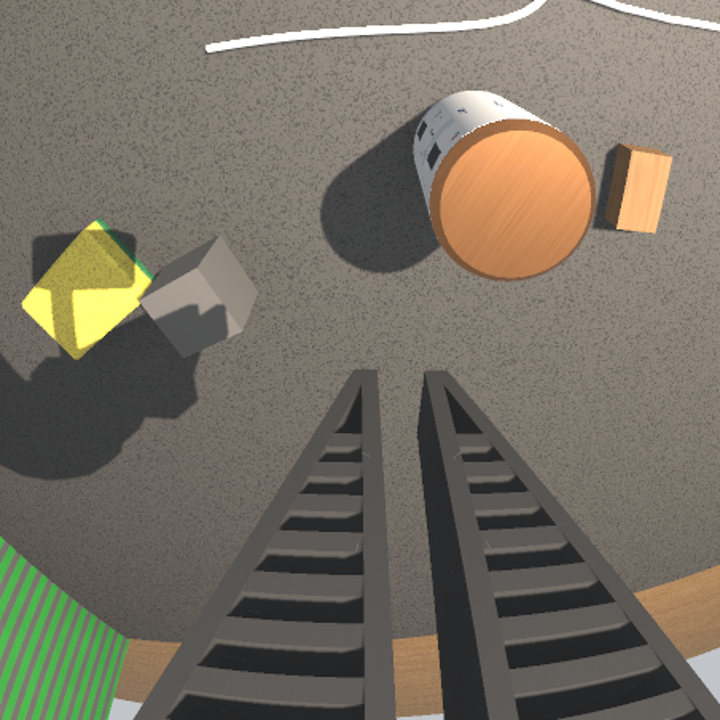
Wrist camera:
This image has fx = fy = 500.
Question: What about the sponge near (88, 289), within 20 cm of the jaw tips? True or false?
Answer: false

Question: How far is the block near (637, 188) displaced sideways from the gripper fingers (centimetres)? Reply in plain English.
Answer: Centering the tool tip on the block near (637, 188) calls for a sideways translation of 16.7 cm right.

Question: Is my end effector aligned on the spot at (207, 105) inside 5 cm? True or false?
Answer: false

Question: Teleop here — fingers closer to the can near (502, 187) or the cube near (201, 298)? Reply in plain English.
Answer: Among the can near (502, 187) and the cube near (201, 298), the end effector's fingertips are closer to the can.

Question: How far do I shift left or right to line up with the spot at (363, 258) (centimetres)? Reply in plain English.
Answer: The left/right gap between the gripper fingers and the spot at (363, 258) measures 0.5 cm left.

